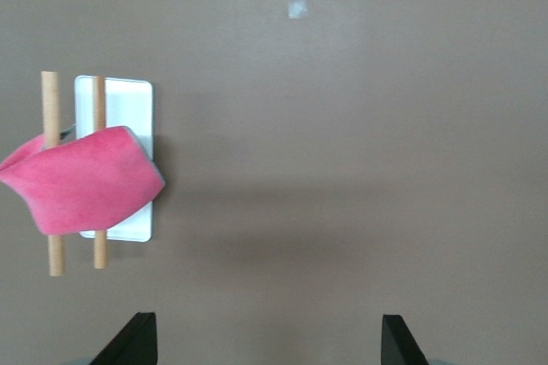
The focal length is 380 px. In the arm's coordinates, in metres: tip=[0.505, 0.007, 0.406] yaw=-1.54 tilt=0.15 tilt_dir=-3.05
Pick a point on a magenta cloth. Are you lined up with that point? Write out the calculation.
Magenta cloth: at (76, 181)
Where the gripper would land: (285, 154)
Offset right in the picture ≈ -0.237 m
Offset up in the picture ≈ -0.002 m
Picture right, in the arm's axes = (cos(yaw), sin(yaw)) = (cos(-1.54), sin(-1.54)) = (0.031, -1.000)
Picture up, in the arm's axes = (-sin(yaw), cos(yaw)) = (1.000, 0.031)
Move = offset right × picture right + offset up × picture up = -0.237 × (0.031, -1.000) + (-0.002) × (1.000, 0.031) = (-0.009, 0.237) m
New position = tip + move = (0.505, 0.007) + (-0.009, 0.237) = (0.496, 0.244) m
Length of the move = √((-0.009)² + 0.237²) = 0.237 m
Lined up (within 0.02 m)? 0.237 ≥ 0.02, so no
